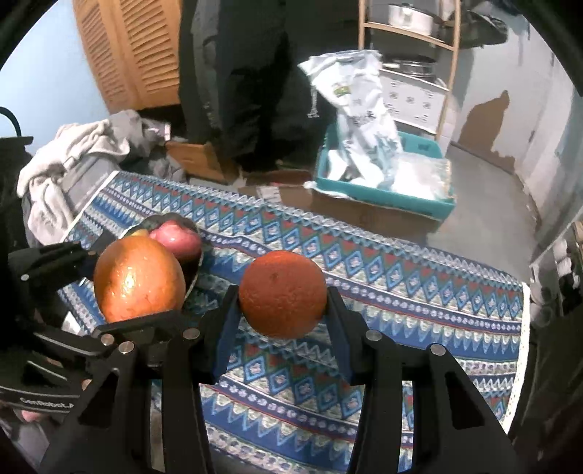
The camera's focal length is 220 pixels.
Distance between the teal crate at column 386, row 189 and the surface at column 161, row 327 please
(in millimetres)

approximately 524 mm

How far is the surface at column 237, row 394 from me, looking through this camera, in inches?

approximately 9.7 in

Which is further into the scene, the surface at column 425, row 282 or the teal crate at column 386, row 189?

the teal crate at column 386, row 189

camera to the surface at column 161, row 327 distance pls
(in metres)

approximately 0.098 m

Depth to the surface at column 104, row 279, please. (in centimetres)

approximately 9.6 cm

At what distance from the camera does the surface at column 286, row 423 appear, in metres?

approximately 0.220 m

